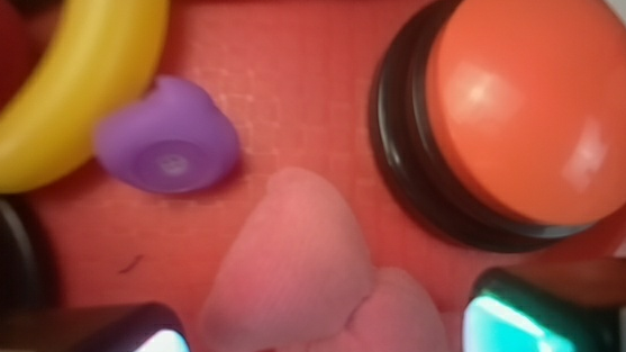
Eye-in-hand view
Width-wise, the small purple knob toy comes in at 3 cm.
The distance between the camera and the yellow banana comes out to 9 cm.
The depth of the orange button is 9 cm.
